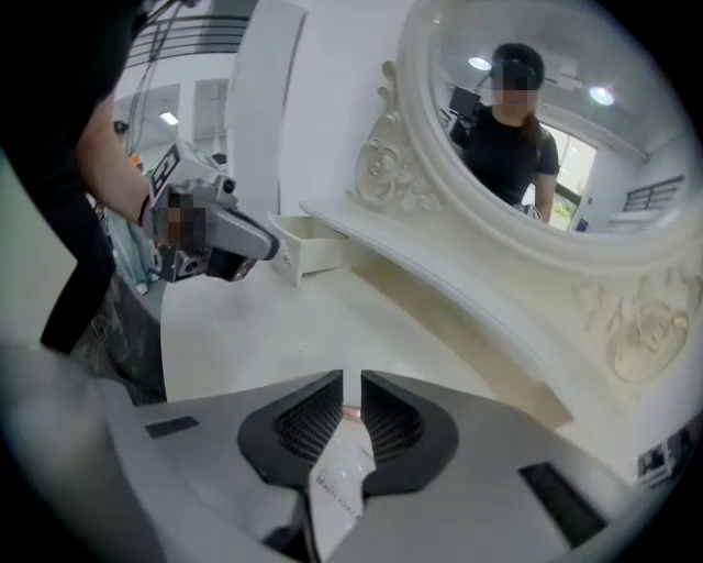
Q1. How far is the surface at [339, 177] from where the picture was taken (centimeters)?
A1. About 44.6 centimeters

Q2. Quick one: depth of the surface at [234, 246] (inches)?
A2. About 5.1 inches

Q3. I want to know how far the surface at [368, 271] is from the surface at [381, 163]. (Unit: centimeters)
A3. About 20.9 centimeters

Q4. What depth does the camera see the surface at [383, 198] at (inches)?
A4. About 12.1 inches

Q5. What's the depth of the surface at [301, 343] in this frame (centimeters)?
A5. About 18.2 centimeters

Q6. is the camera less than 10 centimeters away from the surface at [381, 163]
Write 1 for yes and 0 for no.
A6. 0

